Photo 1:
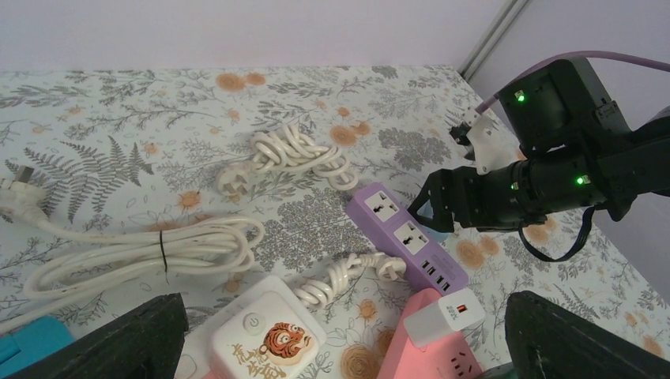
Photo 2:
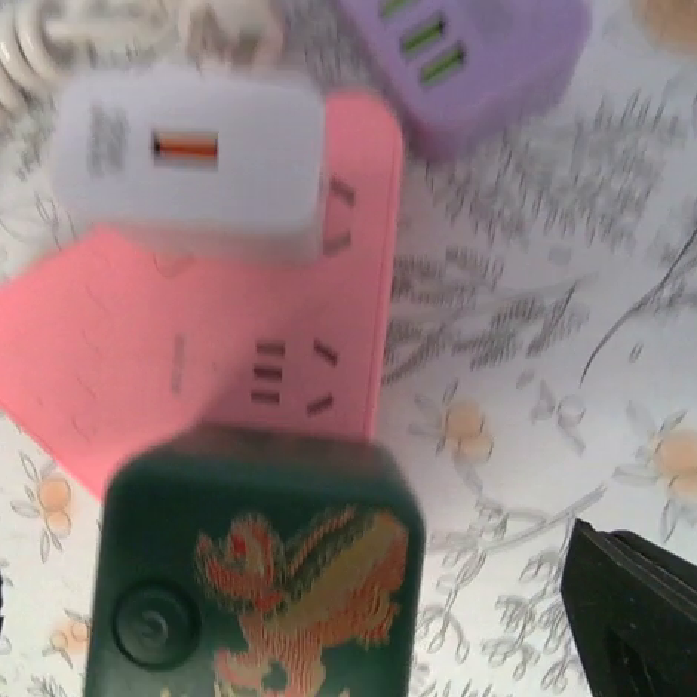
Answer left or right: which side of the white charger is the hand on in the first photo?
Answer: left
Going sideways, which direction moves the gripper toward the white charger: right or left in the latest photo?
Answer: left
